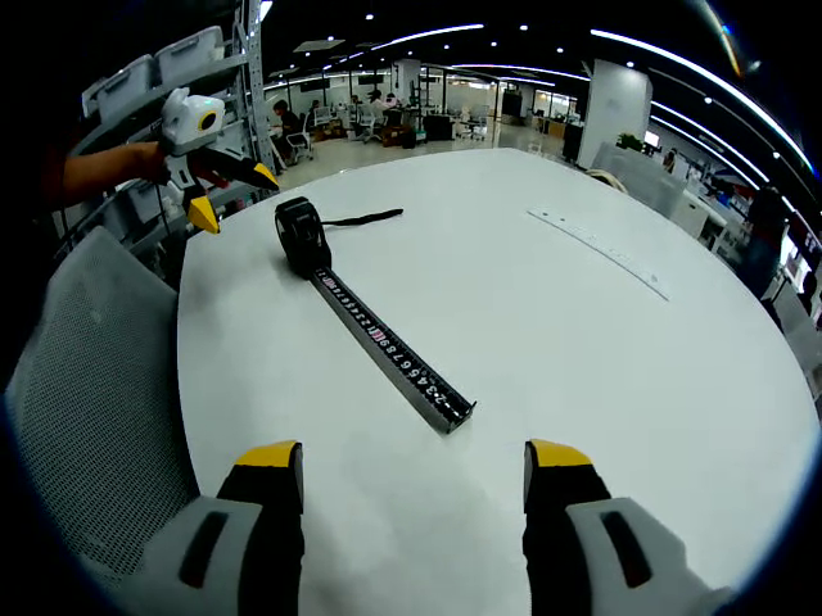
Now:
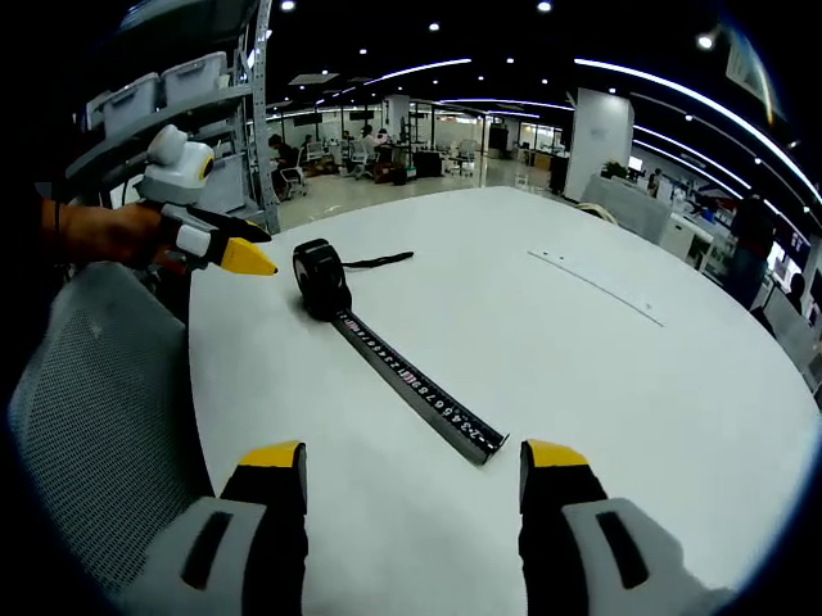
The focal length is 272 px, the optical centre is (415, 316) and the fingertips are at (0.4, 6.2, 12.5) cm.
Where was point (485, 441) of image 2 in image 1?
[451, 408]
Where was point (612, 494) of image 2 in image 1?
[615, 494]
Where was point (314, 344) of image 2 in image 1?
[291, 302]
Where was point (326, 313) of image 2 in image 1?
[306, 271]
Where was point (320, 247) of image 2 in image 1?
[298, 204]
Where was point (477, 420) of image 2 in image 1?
[445, 385]
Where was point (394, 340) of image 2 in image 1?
[372, 298]
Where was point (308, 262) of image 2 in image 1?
[287, 220]
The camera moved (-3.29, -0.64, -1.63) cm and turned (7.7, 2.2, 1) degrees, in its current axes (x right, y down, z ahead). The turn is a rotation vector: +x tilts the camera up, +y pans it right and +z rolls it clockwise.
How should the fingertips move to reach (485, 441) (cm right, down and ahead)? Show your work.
In image 1: (451, 408)
Lens distortion: too large to triangulate
Depth by eye ≈ 18.6 cm
Right of the camera ≈ 5.3 cm
Down from the camera ≈ 9.5 cm
Offset = (right, down, depth) - fingertips = (5.3, 9.5, 18.6) - (0.4, 6.2, 12.5) = (4.9, 3.3, 6.1) cm
Would closing now pinch that exact spot? no
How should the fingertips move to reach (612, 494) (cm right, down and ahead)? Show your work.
In image 1: (615, 494)
Lens distortion: too large to triangulate
Depth by eye ≈ 14.3 cm
Right of the camera ≈ 16.2 cm
Down from the camera ≈ 14.7 cm
Offset = (right, down, depth) - fingertips = (16.2, 14.7, 14.3) - (0.4, 6.2, 12.5) = (15.8, 8.5, 1.8) cm
Would closing now pinch that exact spot? no
